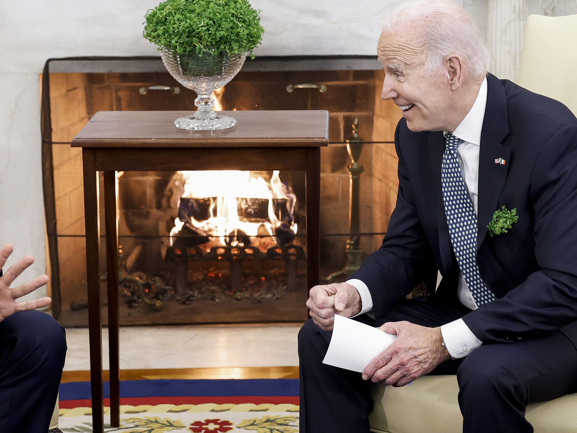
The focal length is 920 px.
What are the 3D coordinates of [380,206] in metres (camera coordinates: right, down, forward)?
(0.37, -0.04, 3.73)

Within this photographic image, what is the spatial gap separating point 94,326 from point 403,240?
0.83 meters

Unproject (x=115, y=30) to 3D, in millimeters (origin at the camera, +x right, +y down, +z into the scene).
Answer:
(-660, -710, 3471)

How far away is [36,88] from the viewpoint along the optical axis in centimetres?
350

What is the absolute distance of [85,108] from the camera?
3.55 meters

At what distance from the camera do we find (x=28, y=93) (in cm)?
350

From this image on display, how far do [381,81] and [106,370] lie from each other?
151 centimetres

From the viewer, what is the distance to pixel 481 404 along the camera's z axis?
173cm

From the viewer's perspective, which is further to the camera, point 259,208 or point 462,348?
point 259,208

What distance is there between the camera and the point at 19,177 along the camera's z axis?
11.7ft

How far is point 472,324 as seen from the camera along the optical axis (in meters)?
1.85

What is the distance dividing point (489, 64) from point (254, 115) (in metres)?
0.65

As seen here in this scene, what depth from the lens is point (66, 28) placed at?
11.3ft

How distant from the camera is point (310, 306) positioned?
200 centimetres

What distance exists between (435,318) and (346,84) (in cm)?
166

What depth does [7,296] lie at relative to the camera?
1.80 meters

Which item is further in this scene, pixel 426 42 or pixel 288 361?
pixel 288 361

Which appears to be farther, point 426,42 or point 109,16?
point 109,16

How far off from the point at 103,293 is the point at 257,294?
0.65m

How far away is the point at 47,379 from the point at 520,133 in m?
1.10

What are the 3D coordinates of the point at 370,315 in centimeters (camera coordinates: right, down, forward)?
(18, 22, 210)
